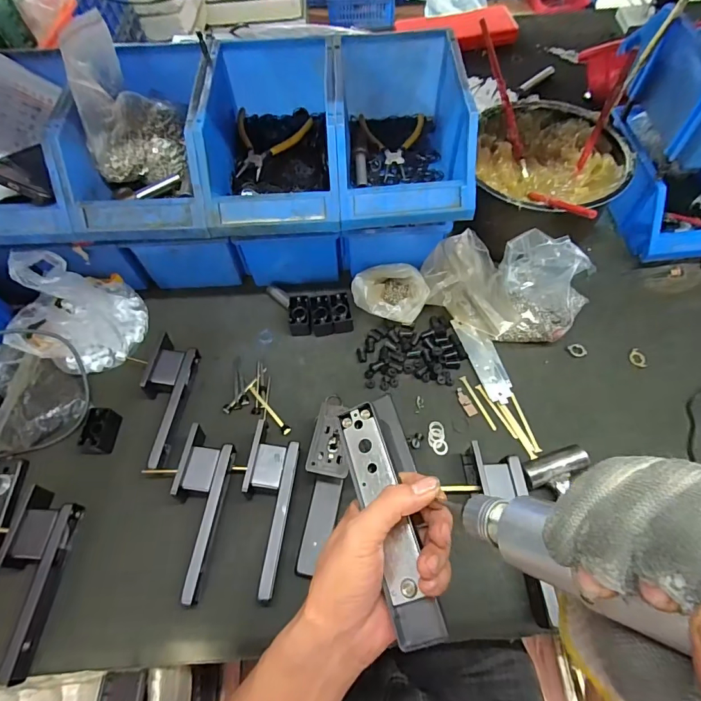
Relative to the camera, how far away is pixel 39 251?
0.518 meters

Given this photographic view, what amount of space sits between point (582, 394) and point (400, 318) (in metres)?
0.259

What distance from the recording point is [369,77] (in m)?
0.572

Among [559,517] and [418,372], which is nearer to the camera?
[559,517]

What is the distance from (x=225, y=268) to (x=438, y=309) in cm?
33.0

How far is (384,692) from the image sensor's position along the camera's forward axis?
18.89 inches

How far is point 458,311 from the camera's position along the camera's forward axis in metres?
0.600

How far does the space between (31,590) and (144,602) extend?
11.2 centimetres

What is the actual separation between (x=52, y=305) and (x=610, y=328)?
0.803 m

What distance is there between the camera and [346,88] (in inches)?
22.75

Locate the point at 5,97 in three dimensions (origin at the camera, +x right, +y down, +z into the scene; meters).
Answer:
(-0.448, -0.328, 0.542)

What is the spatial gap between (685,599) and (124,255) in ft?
2.243

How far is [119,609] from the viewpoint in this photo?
45.8 centimetres

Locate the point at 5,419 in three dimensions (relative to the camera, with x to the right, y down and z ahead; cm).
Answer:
(-41.5, 8.3, 50.3)

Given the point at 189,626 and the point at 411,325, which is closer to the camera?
the point at 189,626

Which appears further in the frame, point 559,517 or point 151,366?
point 151,366

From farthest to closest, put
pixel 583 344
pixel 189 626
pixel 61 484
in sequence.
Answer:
pixel 583 344 > pixel 61 484 > pixel 189 626

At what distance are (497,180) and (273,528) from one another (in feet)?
1.848

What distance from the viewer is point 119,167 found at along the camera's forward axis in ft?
1.715

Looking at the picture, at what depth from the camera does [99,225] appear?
1.590ft

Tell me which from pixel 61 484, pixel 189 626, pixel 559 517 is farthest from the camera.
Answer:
pixel 61 484

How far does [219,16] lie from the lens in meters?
2.093

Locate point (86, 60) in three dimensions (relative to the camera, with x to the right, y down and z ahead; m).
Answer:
(-0.298, -0.327, 0.471)
